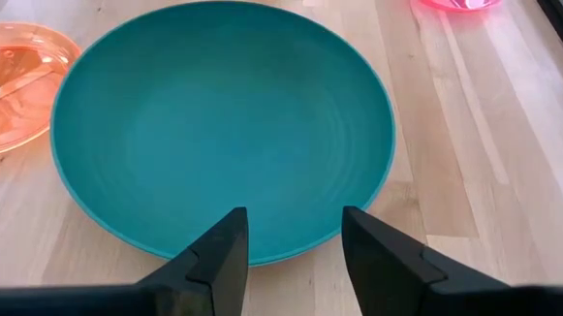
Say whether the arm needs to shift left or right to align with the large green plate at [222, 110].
Confirmed: left.
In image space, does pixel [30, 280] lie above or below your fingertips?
Pixel [30, 280] appears below the fingertips in the image.
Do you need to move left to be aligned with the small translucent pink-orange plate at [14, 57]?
yep
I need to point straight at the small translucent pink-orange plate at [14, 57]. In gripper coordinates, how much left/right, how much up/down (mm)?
Shift 249 mm to the left and 57 mm up.
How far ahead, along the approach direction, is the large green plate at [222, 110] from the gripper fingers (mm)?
Still 185 mm.
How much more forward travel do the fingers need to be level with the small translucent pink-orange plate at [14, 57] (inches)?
About 8.8 in along the axis.
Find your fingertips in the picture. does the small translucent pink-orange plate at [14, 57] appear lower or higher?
In the picture, the small translucent pink-orange plate at [14, 57] appears higher than the fingertips.
